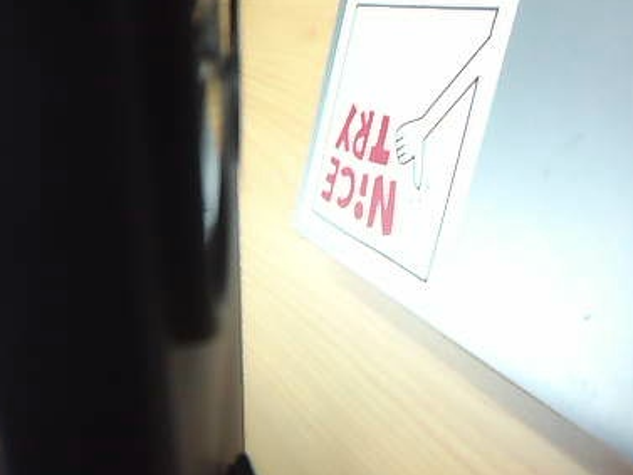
[INFO] estimated 3D distance, pixel column 333, row 420 to pixel column 454, row 190: 0.122 metres
[INFO] farther item, pixel column 573, row 88 vs pixel column 476, row 133: Pixel column 476, row 133
[INFO] lens-to-pixel column 454, row 190 distance: 0.209 metres
[INFO] depth to pixel column 306, row 346: 0.318 metres
[INFO] depth reading for pixel column 437, row 168: 0.216 metres
